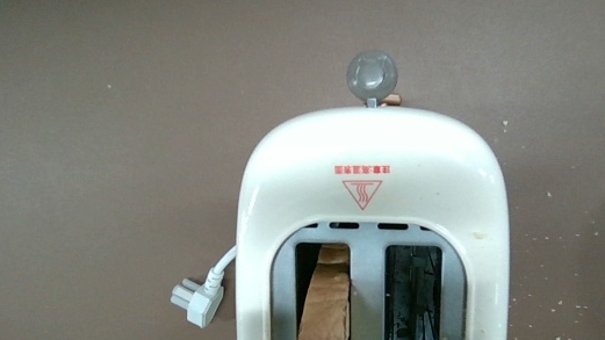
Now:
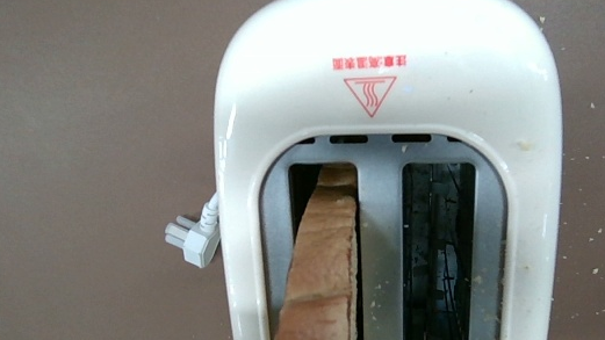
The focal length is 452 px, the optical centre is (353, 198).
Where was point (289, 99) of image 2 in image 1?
[300, 193]
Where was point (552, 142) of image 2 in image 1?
[499, 233]
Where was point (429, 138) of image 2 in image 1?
[406, 227]
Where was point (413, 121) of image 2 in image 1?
[394, 213]
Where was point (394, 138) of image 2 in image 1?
[379, 226]
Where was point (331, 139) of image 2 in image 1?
[330, 225]
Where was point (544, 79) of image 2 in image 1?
[492, 185]
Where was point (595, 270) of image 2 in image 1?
[557, 339]
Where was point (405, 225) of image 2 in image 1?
[387, 294]
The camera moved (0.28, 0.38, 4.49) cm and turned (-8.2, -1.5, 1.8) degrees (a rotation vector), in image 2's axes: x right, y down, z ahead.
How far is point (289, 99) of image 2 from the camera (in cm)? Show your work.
Match in image 1: (300, 193)
Lens distortion: small
With the camera's turn undone = (300, 193) rotated by (8.2, 1.5, -1.8) degrees = (310, 129)
Shift in y = 129 − 99 = 30 px
Pixels from centre = 129 − 198 = -69 px
Depth = (focal length × move down − pixels from centre × move ahead) ÷ shift = (452 × 0.38 − (-69) × 4.49) ÷ 30 = (171.76 − (-309.81)) ÷ 30 = 481.57 ÷ 30 = 16.1 cm
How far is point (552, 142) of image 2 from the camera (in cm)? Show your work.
Match in image 1: (499, 233)
Lens distortion: small
With the camera's turn undone = (499, 233) rotated by (8.2, 1.5, -1.8) degrees = (512, 163)
Shift in x = 512 − 552 = -40 px
Pixels from centre = 512 − 353 = 159 px
Depth = (focal length × move right − pixels from centre × move ahead) ÷ shift = (452 × 0.28 − 159 × 4.49) ÷ (-40) = (126.56 − 713.91) ÷ (-40) = -587.35 ÷ (-40) = 14.7 cm
